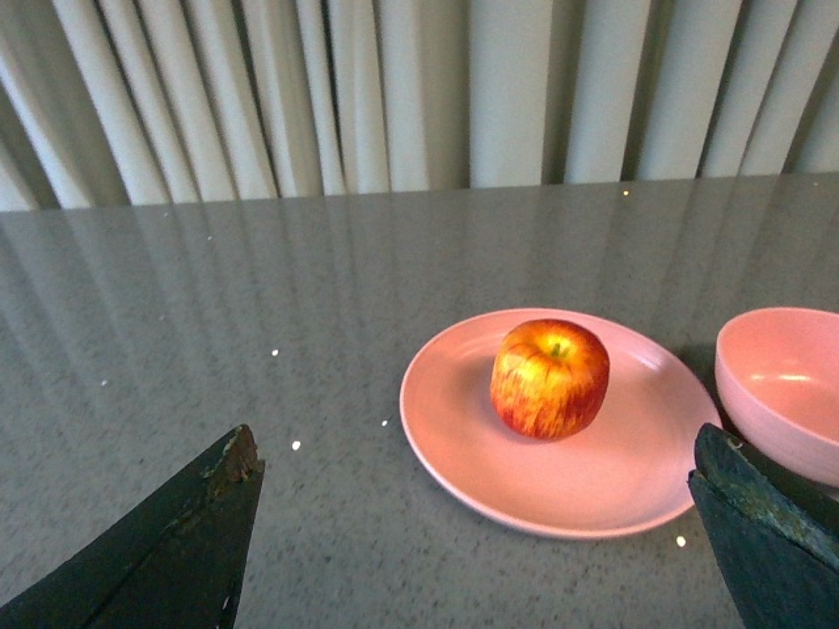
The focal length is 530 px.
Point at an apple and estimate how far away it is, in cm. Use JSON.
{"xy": [549, 376], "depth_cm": 29.0}
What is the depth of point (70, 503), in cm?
30.4
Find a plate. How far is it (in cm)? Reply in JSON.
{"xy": [590, 486], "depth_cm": 30.1}
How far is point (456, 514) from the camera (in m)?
0.292
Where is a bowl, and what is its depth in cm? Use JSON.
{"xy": [784, 387], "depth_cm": 35.9}
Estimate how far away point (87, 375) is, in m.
0.399
